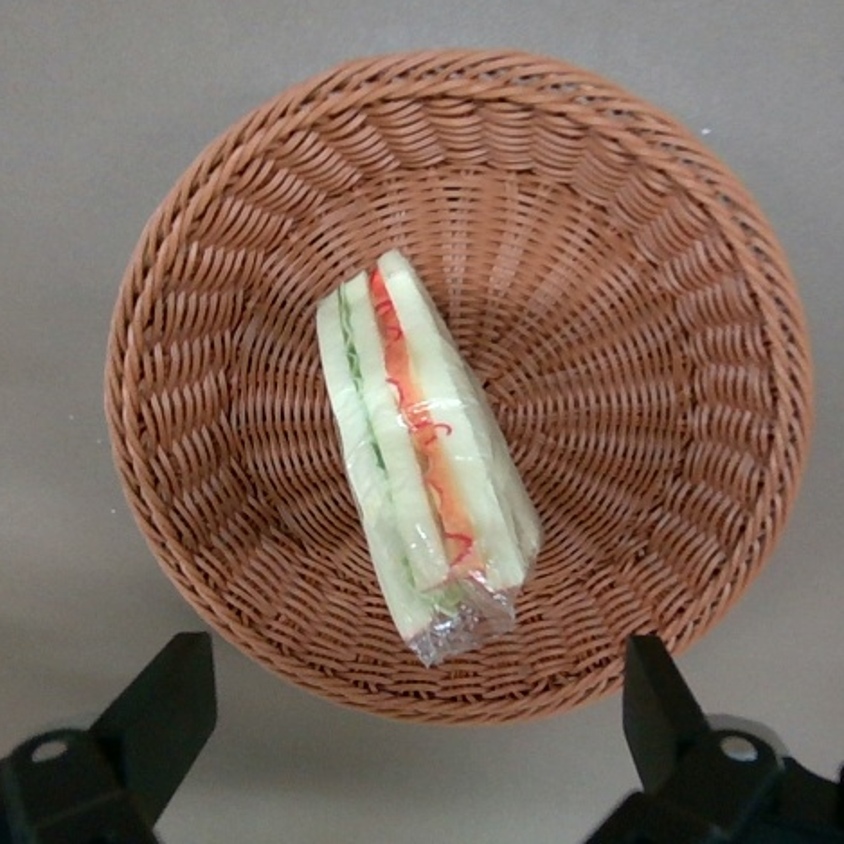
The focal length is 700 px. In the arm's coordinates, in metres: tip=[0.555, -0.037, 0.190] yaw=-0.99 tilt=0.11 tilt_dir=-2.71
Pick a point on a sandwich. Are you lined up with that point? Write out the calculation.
Sandwich: at (422, 468)
Spot straight below the gripper: (442, 516)
Offset right in the picture ≈ -0.008 m
Offset up in the picture ≈ 0.013 m
Picture right, in the arm's axes = (cos(yaw), sin(yaw)) = (cos(-0.99), sin(-0.99)) = (0.549, -0.836)
Picture up, in the arm's axes = (-sin(yaw), cos(yaw)) = (0.836, 0.549)
Move = offset right × picture right + offset up × picture up = -0.008 × (0.549, -0.836) + 0.013 × (0.836, 0.549) = (0.006, 0.014) m
Target = tip + move = (0.555, -0.037) + (0.006, 0.014) = (0.561, -0.023) m
Distance to move = √(0.006² + 0.014²) = 0.015 m
Lined up (within 0.02 m)? 0.015 < 0.02, so yes
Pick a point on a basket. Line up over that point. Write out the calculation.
Basket: at (652, 341)
Spot straight below the gripper: (442, 516)
Offset right in the picture ≈ 0.091 m
Offset up in the picture ≈ 0.043 m
Picture right, in the arm's axes = (cos(yaw), sin(yaw)) = (cos(-0.99), sin(-0.99)) = (0.549, -0.836)
Picture up, in the arm's axes = (-sin(yaw), cos(yaw)) = (0.836, 0.549)
Move = offset right × picture right + offset up × picture up = 0.091 × (0.549, -0.836) + 0.043 × (0.836, 0.549) = (0.086, -0.052) m
Target = tip + move = (0.555, -0.037) + (0.086, -0.052) = (0.641, -0.089) m
Distance to move = √(0.086² + (-0.052)²) = 0.100 m
Lined up to begin with (within 0.02 m)? 0.100 ≥ 0.02, so no
